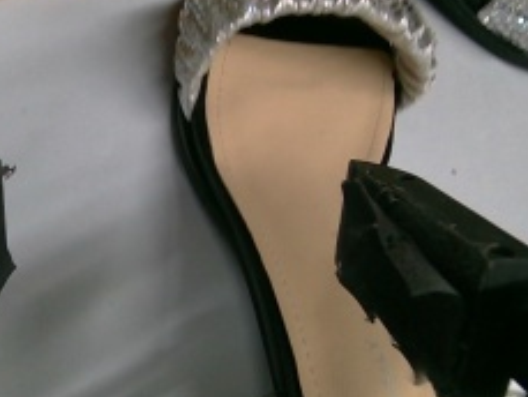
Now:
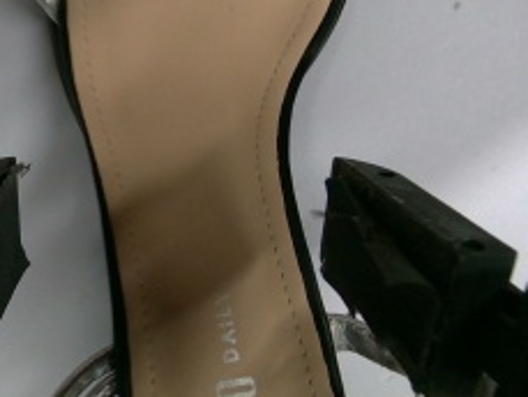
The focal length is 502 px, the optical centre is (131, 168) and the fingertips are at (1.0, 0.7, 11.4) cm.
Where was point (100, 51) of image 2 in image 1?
[233, 142]
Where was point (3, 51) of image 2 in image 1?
[130, 139]
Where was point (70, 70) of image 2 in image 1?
[208, 153]
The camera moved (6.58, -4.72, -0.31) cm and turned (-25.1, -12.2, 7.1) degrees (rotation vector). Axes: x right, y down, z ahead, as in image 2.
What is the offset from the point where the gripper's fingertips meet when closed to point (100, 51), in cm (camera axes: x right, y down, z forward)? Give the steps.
Same point in image 1: (233, 142)
Lens distortion: small
Corrected for the turn = (233, 142) rotated by (25.1, 12.2, -7.1) degrees = (356, -136)
Shift in x = 356 - 100 = 256 px
Pixels from centre = 356 - 131 = 225 px
Depth = (focal length * move right - pixels from centre * move ahead) / shift = (502 * 6.58 - 225 * (-0.31)) / 256 = (3303.16 - (-69.75)) / 256 = 3372.91 / 256 = 13.2 cm
Right of the camera = (x - centre x) * depth / focal length = (100 - 131) * 13.2 / 502 = -0.8 cm
Down from the camera = (y - centre y) * depth / focal length = (51 - 168) * 13.2 / 502 = -3.1 cm
Offset = (right, down, depth) - fingertips = (-0.8, -3.1, 13.2) - (1.0, 0.7, 11.4) = (-1.8, -3.8, 1.8) cm
Between the fingers? no
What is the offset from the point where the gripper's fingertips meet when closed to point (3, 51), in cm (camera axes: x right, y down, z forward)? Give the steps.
Same point in image 1: (130, 139)
Lens distortion: small
Corrected for the turn = (130, 139) rotated by (25.1, 12.2, -7.1) degrees = (228, -115)
Shift in x = 228 - 3 = 225 px
Pixels from centre = 228 - 131 = 97 px
Depth = (focal length * move right - pixels from centre * move ahead) / shift = (502 * 6.58 - 97 * (-0.31)) / 225 = (3303.16 - (-30.07)) / 225 = 3333.23 / 225 = 14.8 cm
Right of the camera = (x - centre x) * depth / focal length = (3 - 131) * 14.8 / 502 = -3.8 cm
Down from the camera = (y - centre y) * depth / focal length = (51 - 168) * 14.8 / 502 = -3.4 cm
Offset = (right, down, depth) - fingertips = (-3.8, -3.4, 14.8) - (1.0, 0.7, 11.4) = (-4.8, -4.1, 3.4) cm
Between the fingers? no
